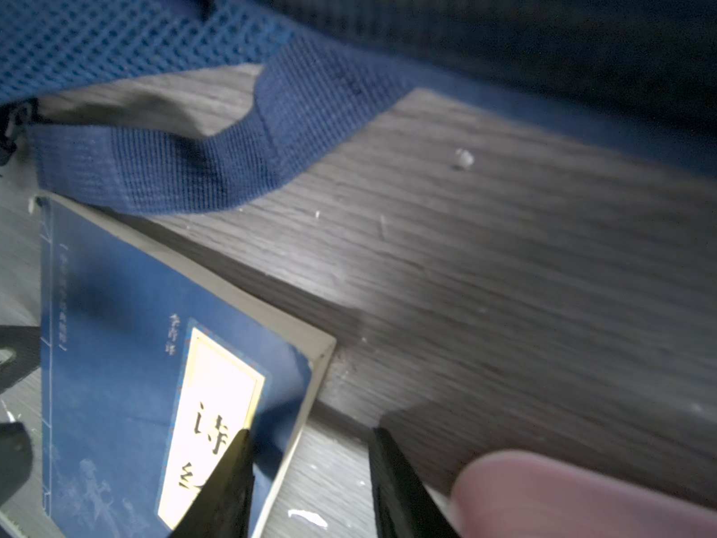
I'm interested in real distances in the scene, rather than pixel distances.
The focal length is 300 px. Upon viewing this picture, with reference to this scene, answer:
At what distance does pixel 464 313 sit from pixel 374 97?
0.054m

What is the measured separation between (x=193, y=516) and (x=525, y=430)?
0.268ft

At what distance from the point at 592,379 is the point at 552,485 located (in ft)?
0.094

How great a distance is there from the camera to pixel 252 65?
0.075m

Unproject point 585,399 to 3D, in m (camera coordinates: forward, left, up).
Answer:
(0.080, -0.053, -0.029)

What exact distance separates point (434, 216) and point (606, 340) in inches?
1.80

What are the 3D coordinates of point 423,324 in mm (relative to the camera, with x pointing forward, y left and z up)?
(85, -17, -14)

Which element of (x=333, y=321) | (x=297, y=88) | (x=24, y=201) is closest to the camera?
(x=297, y=88)

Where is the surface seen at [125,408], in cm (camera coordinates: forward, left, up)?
(11.0, 9.4, -5.2)

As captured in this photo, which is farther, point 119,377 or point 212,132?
point 119,377

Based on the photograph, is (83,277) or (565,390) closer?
(565,390)

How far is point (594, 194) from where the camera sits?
0.070m

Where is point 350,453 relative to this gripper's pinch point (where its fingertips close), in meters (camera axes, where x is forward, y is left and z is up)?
(0.007, -0.009, -0.006)

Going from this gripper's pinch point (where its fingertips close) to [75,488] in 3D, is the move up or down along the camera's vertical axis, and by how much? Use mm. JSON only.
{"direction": "down", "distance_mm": 54}

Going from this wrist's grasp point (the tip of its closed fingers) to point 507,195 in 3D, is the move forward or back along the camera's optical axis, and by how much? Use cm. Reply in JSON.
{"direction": "back", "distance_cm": 2.1}

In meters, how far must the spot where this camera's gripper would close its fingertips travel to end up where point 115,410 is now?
0.090

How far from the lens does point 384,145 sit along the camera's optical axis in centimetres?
7.4

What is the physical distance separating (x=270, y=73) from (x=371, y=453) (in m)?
0.104

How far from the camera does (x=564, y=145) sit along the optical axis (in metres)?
0.069

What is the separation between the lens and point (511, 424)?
0.281 ft

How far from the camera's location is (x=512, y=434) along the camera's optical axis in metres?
0.086

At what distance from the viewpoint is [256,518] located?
64 mm

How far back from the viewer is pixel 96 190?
9.1 centimetres

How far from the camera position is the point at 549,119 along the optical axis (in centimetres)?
6.8

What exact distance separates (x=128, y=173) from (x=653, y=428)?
15.0 centimetres

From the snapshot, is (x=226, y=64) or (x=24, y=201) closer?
(x=226, y=64)

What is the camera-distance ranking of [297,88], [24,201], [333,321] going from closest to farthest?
1. [297,88]
2. [333,321]
3. [24,201]
